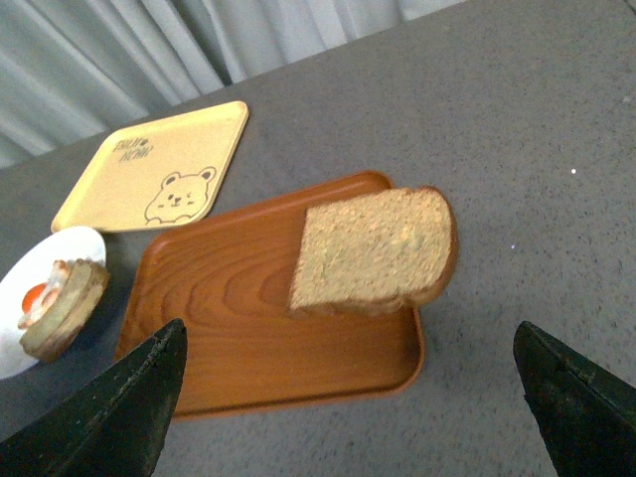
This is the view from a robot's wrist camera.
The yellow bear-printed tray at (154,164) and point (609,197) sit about 569 millimetres from each other.
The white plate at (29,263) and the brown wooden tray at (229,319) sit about 343 millimetres from each other.
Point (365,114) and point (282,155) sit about 113 millimetres from each other.
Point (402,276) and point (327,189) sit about 156 millimetres from each other.
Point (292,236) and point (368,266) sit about 116 millimetres from each other.
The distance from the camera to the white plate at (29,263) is 531 millimetres.
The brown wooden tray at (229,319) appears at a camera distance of 382 millimetres.
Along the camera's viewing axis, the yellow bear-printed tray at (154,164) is 603 millimetres out.
